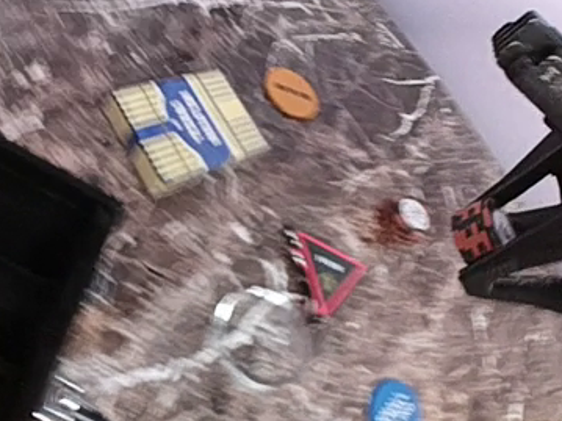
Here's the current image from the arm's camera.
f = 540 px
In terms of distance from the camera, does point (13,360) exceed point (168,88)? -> no
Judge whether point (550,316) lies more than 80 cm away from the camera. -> no
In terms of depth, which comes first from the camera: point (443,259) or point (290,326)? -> Going with point (290,326).
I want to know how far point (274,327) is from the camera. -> Roughly 31.6 cm.
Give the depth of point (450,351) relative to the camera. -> I'd estimate 40.9 cm.
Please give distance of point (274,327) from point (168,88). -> It's about 16.4 cm.
